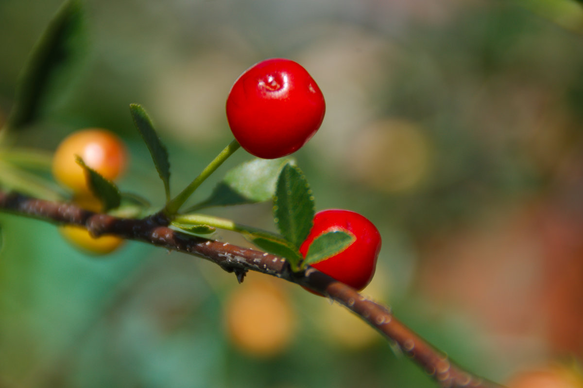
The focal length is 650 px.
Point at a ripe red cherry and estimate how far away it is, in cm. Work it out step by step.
Pixel: (274, 108)
Opposite edges: (245, 149), (303, 68)
Size in the image = sqrt((303 - 245)^2 + (149 - 68)^2) = 100 px
Actual size: about 1.2 cm
Depth = focal length * actual size / size in the image = 650 * 1.2 / 100 = 7.8 cm
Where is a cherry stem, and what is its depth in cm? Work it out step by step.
Pixel: (200, 179)
Opposite edges: (165, 214), (237, 142)
Size in the image = sqrt((237 - 165)^2 + (214 - 142)^2) = 102 px
Actual size: about 1.2 cm
Depth = focal length * actual size / size in the image = 650 * 1.2 / 102 = 7.6 cm
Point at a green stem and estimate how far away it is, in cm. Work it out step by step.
Pixel: (224, 224)
Opposite edges: (177, 216), (281, 237)
Size in the image = sqrt((281 - 177)^2 + (237 - 216)^2) = 106 px
Actual size: about 1.4 cm
Depth = focal length * actual size / size in the image = 650 * 1.4 / 106 = 8.6 cm
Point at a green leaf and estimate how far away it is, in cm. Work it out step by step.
Pixel: (247, 184)
Opposite edges: (193, 208), (292, 161)
Size in the image = sqrt((292 - 193)^2 + (208 - 161)^2) = 110 px
Actual size: about 1.5 cm
Depth = focal length * actual size / size in the image = 650 * 1.5 / 110 = 8.9 cm
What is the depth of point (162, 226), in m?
0.09
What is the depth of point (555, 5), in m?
0.12
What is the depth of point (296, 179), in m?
0.07
